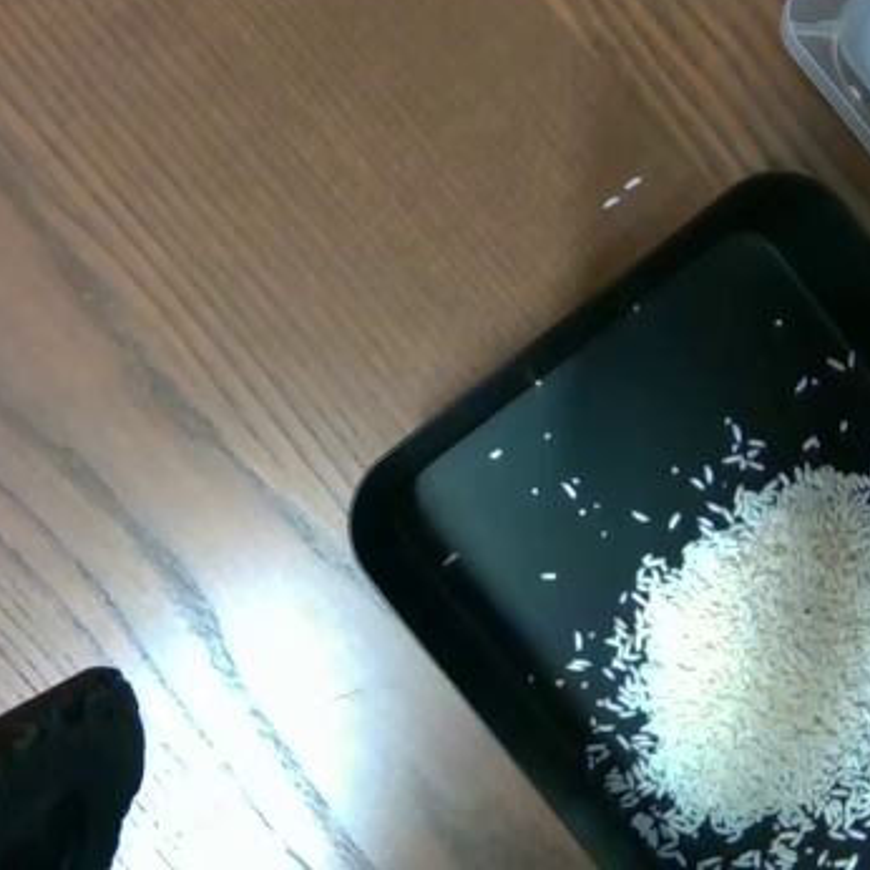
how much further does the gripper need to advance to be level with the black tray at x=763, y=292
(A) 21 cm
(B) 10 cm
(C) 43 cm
(A) 21 cm
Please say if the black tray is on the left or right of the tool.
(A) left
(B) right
(B) right
